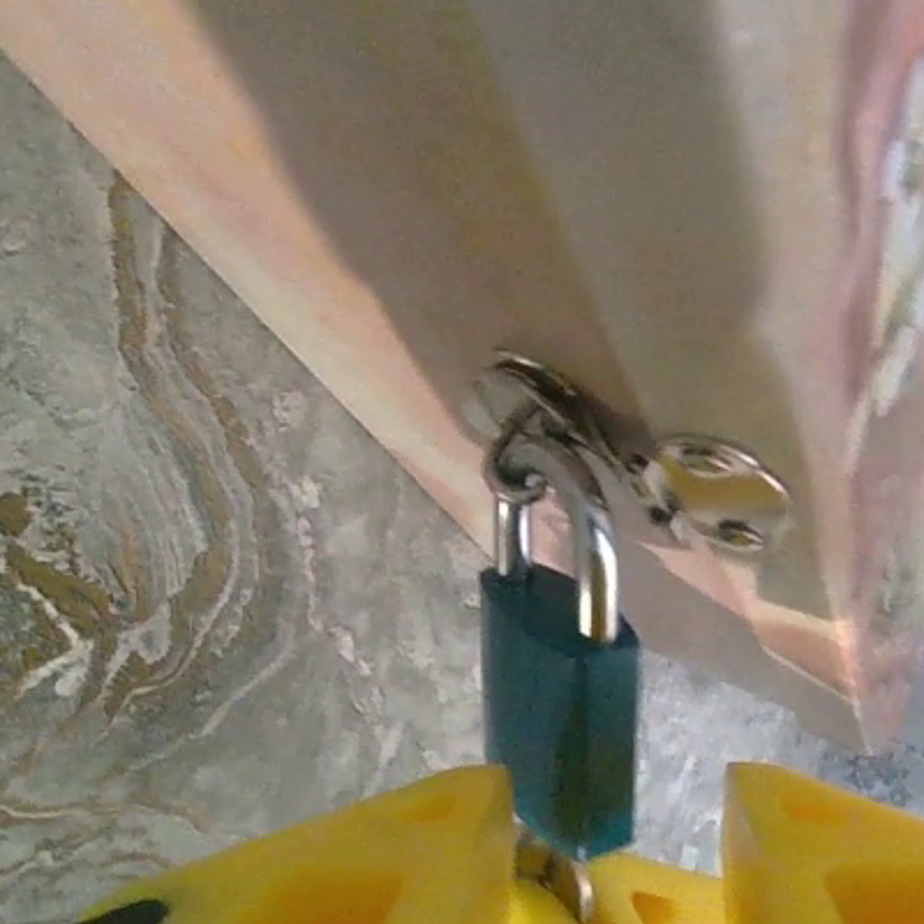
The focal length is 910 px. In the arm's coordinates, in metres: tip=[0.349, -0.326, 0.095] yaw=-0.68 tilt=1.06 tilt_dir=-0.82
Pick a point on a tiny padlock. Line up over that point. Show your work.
Tiny padlock: at (557, 636)
Going straight down, the gripper lands at: (140, 583)
Gap right in the picture: about -0.001 m
Gap up in the picture: about 0.022 m (measured parallel to the ground, though from here the point appears below the landing spot)
Picture right, in the arm's axes = (cos(yaw), sin(yaw)) = (cos(-0.68), sin(-0.68)) = (0.778, -0.629)
Picture up, in the arm's axes = (-sin(yaw), cos(yaw)) = (0.629, 0.778)
Move = gap right * picture right + gap up * picture up = -0.001 * (0.778, -0.629) + 0.022 * (0.629, 0.778) = (0.013, 0.018) m
Goal = tip + move = (0.349, -0.326) + (0.013, 0.018) = (0.362, -0.308) m
Length of the move = sqrt(0.013^2 + 0.018^2) = 0.022 m
Lined up already (within 0.02 m)? 0.022 >= 0.02, so no
